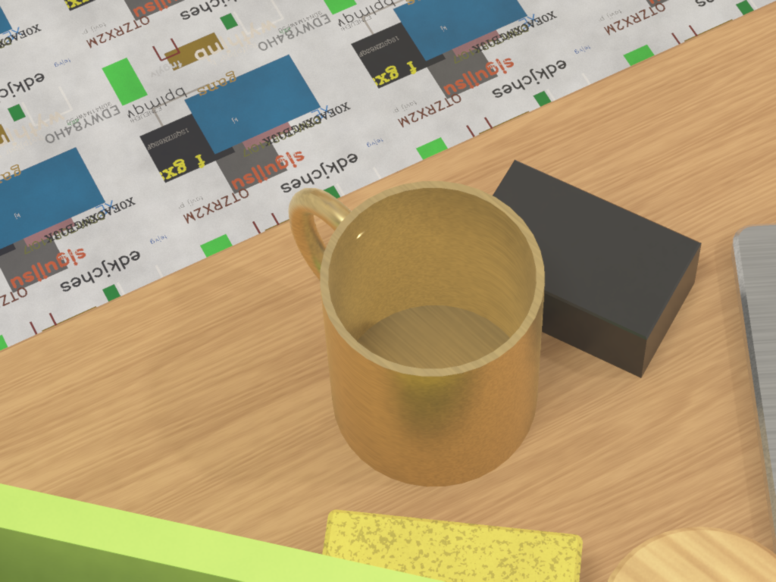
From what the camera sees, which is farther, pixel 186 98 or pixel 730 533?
pixel 186 98

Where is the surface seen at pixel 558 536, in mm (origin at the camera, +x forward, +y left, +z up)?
(862, -62, -90)

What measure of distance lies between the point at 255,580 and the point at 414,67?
3.721 ft

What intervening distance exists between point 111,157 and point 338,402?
2.834 feet

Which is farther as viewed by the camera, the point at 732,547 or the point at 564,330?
the point at 564,330

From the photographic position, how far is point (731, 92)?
3.290 feet

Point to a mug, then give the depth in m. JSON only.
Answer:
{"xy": [427, 312], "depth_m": 0.950}

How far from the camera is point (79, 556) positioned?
67.8 cm

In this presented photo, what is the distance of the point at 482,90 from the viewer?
175.6 cm

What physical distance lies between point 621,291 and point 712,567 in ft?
0.618

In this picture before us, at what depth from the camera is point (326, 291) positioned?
0.853m

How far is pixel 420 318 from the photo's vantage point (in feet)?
3.112

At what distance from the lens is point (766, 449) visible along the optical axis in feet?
2.980

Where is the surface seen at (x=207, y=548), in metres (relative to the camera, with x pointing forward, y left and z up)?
(0.668, 0.051, -0.073)

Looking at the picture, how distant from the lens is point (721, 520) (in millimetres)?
906

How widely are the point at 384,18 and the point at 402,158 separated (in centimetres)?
12.7

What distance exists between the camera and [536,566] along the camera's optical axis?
0.856 m

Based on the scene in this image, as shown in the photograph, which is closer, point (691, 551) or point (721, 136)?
point (691, 551)
